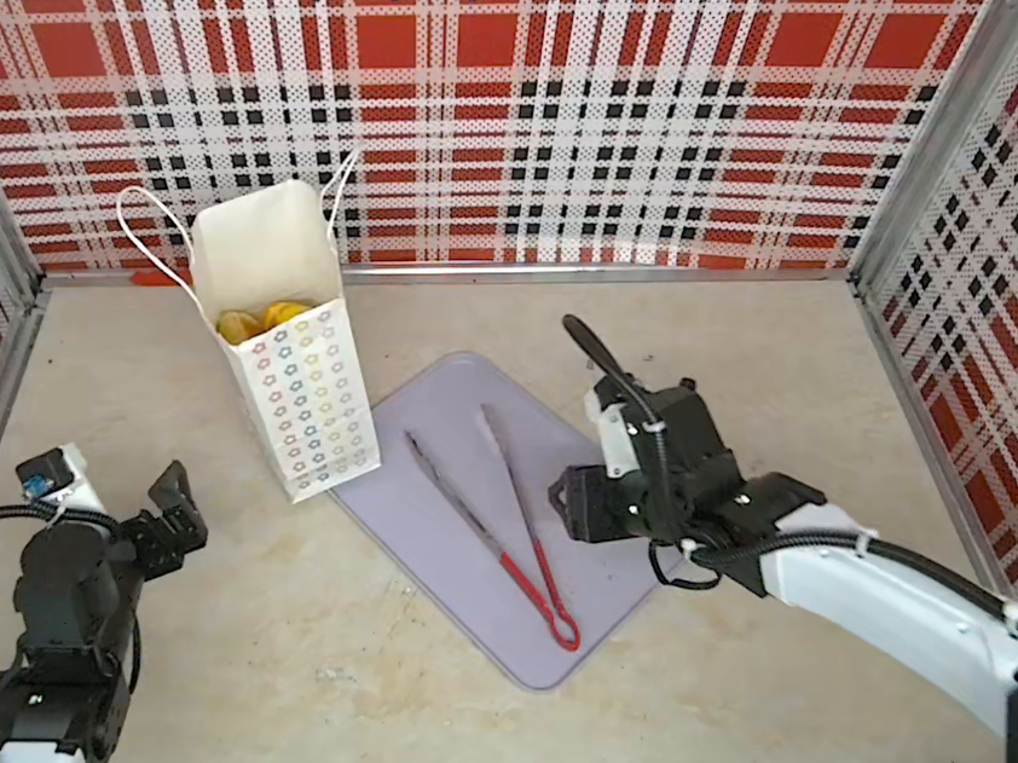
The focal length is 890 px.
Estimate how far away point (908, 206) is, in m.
1.137
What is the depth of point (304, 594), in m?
0.955
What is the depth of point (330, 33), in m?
0.997
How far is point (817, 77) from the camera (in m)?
1.046
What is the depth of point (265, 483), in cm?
101.6
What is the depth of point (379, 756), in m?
0.835
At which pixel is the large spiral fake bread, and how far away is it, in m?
(239, 325), 0.975 m
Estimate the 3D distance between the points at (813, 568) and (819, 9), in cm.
69.2
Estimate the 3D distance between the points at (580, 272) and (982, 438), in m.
0.545
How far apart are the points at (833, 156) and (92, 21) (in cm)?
91.4
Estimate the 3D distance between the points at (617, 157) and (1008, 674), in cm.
81.9
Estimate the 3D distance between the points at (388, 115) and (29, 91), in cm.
42.6
